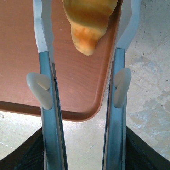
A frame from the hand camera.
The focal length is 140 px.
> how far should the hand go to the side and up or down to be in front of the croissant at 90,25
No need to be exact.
1 cm right / 6 cm up
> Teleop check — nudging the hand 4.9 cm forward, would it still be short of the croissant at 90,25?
yes
